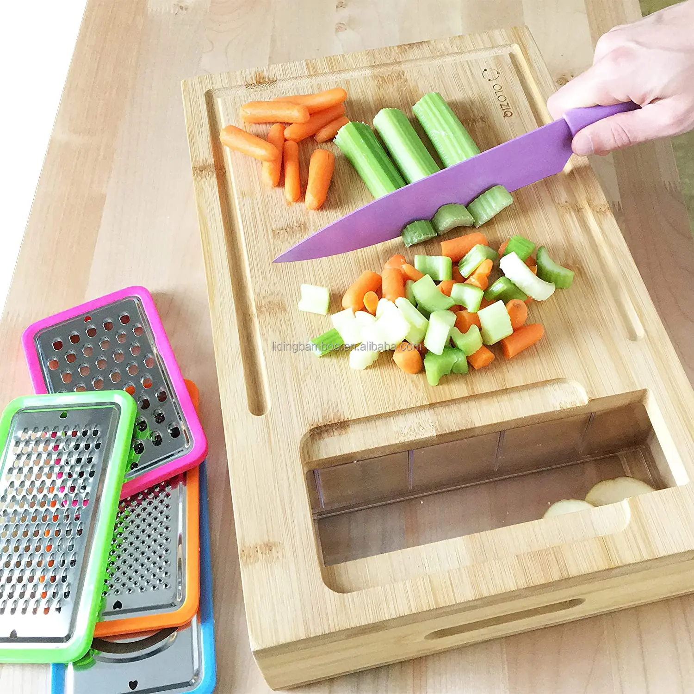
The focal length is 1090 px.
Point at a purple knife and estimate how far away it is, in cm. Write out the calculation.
Location: (456, 184)
Endpoints: (275, 259), (636, 104)
Apparent size = sqrt((636 - 275)^2 + (259 - 104)^2) = 393 px
Real size ≈ 26.3 cm
Depth = focal length * real size / apparent size = 1090 * 26.3 / 393 = 72.9 cm
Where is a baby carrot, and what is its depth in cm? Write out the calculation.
Location: (317, 99)
Endpoints: (273, 100), (346, 96)
Apparent size = sqrt((346 - 273)^2 + (100 - 96)^2) = 73 px
Real size ≈ 5.3 cm
Depth = focal length * real size / apparent size = 1090 * 5.3 / 73 = 79.1 cm
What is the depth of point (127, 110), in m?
0.920
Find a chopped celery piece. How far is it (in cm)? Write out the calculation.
Location: (368, 158)
Endpoints: (343, 125), (392, 191)
Apparent size = sqrt((392 - 343)^2 + (191 - 125)^2) = 82 px
Real size ≈ 5.8 cm
Depth = focal length * real size / apparent size = 1090 * 5.8 / 82 = 77.1 cm
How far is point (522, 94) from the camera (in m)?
0.812
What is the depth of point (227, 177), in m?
0.784
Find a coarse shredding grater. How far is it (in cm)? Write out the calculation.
Location: (126, 366)
Endpoints: (68, 309), (193, 466)
Apparent size = sqrt((193 - 68)^2 + (466 - 309)^2) = 201 px
Real size ≈ 13.9 cm
Depth = focal length * real size / apparent size = 1090 * 13.9 / 201 = 75.4 cm
